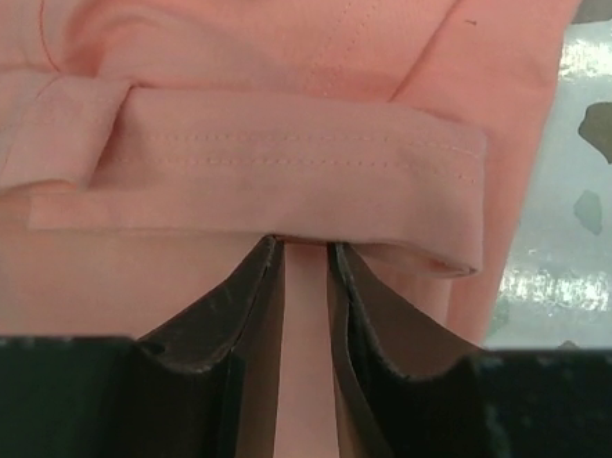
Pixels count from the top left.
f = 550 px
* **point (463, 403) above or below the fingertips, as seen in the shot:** below
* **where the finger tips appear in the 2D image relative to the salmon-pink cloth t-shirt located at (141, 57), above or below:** below
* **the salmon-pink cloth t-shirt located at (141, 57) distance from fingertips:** 7 centimetres
